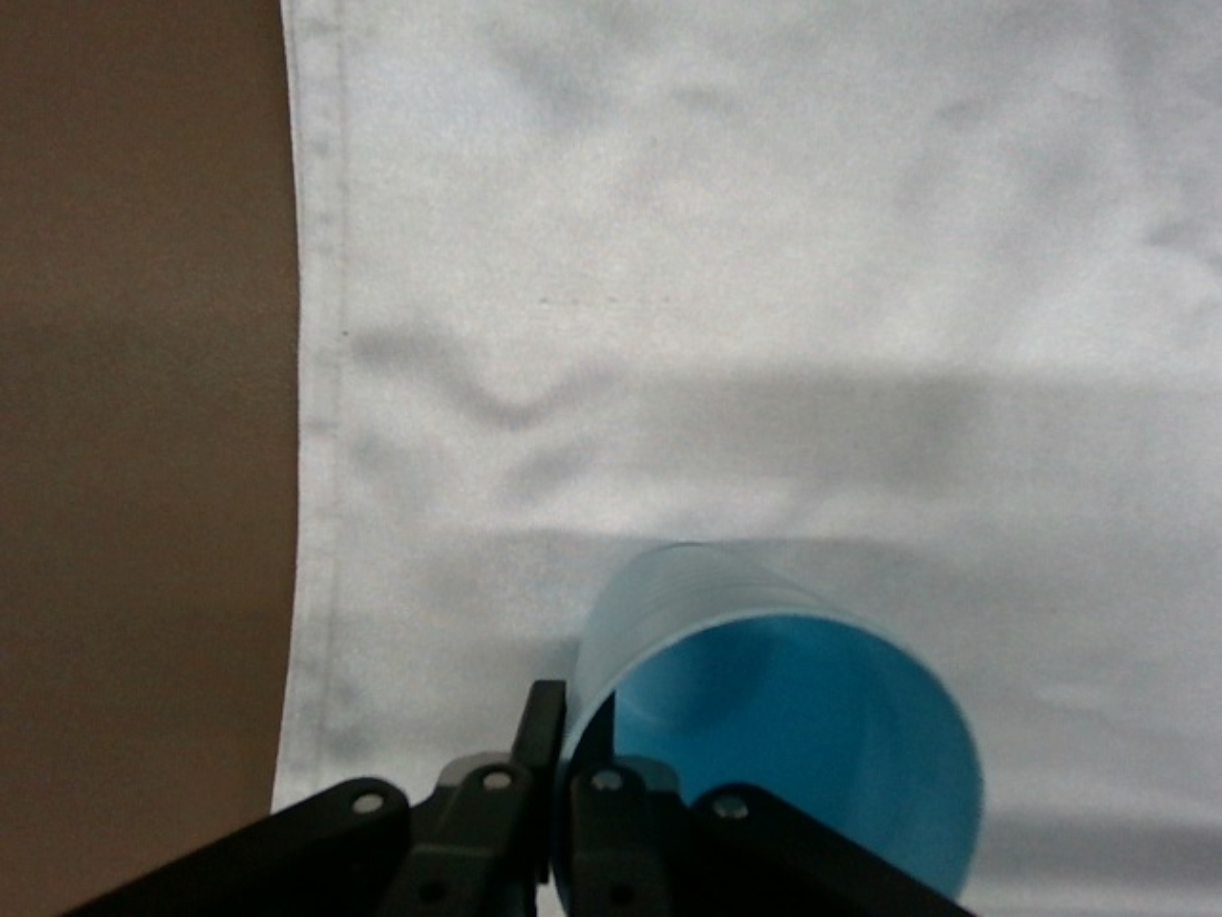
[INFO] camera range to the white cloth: 20 cm
